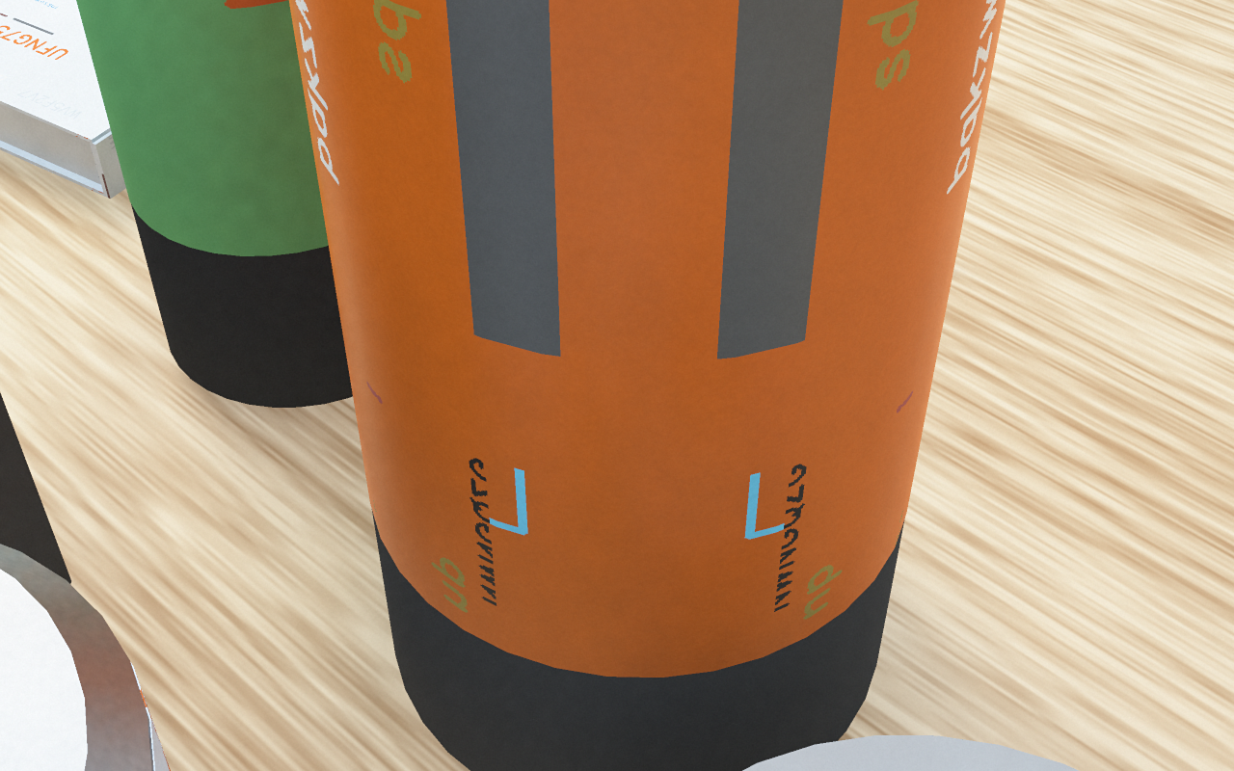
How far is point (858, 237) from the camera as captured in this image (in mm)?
177

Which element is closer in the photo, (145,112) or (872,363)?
(872,363)

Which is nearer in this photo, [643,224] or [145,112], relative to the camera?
[643,224]

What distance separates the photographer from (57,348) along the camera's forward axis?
333 millimetres

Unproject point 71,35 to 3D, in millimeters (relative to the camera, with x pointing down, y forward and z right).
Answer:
(-89, 395, -139)

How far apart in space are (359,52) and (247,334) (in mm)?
149

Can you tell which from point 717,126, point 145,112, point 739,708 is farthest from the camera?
point 145,112

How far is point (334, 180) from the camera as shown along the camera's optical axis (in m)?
0.190

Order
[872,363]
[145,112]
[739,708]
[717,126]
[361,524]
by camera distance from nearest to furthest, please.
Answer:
[717,126]
[872,363]
[739,708]
[145,112]
[361,524]

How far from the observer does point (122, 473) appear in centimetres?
30.7

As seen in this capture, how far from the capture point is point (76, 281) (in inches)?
13.76

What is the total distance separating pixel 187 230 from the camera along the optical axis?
0.292 m

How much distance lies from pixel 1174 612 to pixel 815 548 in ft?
0.335

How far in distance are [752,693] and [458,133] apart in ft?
0.345

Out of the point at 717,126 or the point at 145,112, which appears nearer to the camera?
the point at 717,126

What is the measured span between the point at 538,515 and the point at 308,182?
109 mm

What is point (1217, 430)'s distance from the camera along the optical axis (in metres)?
0.316

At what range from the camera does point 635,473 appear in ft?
0.635

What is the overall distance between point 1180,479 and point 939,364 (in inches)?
2.13

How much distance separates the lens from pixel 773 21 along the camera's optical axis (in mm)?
151

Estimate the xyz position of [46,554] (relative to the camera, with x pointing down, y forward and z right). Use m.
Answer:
(0.030, 0.274, -0.101)

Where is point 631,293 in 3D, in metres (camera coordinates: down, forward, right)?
(-0.010, 0.173, 0.002)

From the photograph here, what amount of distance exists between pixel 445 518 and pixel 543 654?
0.086ft
